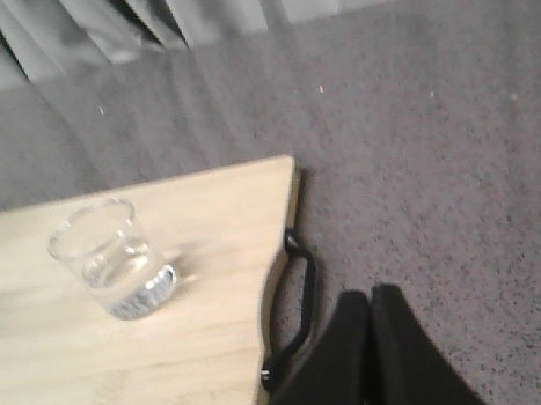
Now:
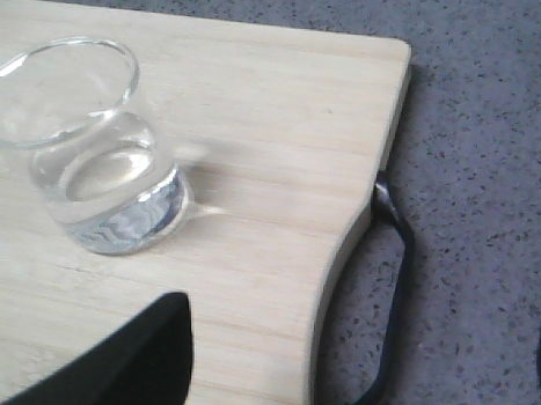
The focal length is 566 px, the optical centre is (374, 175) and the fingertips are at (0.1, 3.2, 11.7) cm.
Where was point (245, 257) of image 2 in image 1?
[214, 294]
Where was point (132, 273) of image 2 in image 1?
[153, 321]
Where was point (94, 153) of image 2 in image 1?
[117, 262]
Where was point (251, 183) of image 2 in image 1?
[211, 257]
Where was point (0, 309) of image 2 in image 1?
[81, 363]
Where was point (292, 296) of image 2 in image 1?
[245, 303]
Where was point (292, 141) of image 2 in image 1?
[231, 229]
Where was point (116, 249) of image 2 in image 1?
[141, 312]
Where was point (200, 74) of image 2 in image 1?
[168, 211]
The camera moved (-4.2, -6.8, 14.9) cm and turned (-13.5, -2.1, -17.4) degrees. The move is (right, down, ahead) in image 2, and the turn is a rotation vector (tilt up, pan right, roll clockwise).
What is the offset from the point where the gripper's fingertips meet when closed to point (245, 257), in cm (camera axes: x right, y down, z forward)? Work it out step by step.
In image 1: (214, 294)
Lens distortion: small
Without the rotation = (214, 294) rotated by (13.5, 2.1, 17.4) degrees = (230, 112)
Disparity in y = 112 - 257 = -145 px
Pixels from centre = 112 - 175 = -63 px
Depth = (focal length * move down - pixels from centre * move ahead) / disparity = (566 * (-6.8) - (-63) * 14.9) / (-145) = (-3848.8 - (-938.7)) / (-145) = -2910.1 / (-145) = 20.1 cm
Right of the camera = (x - centre x) * depth / focal length = (245 - 374) * 20.1 / 566 = -4.6 cm
Down from the camera = (y - centre y) * depth / focal length = (257 - 175) * 20.1 / 566 = 2.9 cm
From the fingertips = (right, down, depth) - fingertips = (-4.6, 2.9, 20.1) - (0.1, 3.2, 11.7) = (-4.7, -0.3, 8.4) cm
Between the fingers? no
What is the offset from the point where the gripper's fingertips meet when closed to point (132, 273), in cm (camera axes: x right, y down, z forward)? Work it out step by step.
In image 1: (153, 321)
Lens distortion: small
Without the rotation = (153, 321) rotated by (13.5, 2.1, 17.4) degrees = (168, 119)
Disparity in y = 119 - 273 = -154 px
Pixels from centre = 119 - 175 = -56 px
Depth = (focal length * move down - pixels from centre * move ahead) / disparity = (566 * (-6.8) - (-56) * 14.9) / (-154) = (-3848.8 - (-834.4)) / (-154) = -3014.4 / (-154) = 19.6 cm
Right of the camera = (x - centre x) * depth / focal length = (132 - 374) * 19.6 / 566 = -8.4 cm
Down from the camera = (y - centre y) * depth / focal length = (273 - 175) * 19.6 / 566 = 3.4 cm
From the fingertips = (right, down, depth) - fingertips = (-8.4, 3.4, 19.6) - (0.1, 3.2, 11.7) = (-8.5, 0.2, 7.9) cm
Between the fingers? no
